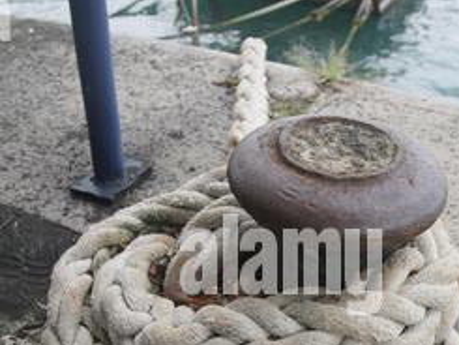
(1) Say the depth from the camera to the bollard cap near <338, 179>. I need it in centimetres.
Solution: 190.6 centimetres
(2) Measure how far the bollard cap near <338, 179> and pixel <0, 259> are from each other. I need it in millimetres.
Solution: 1050 millimetres
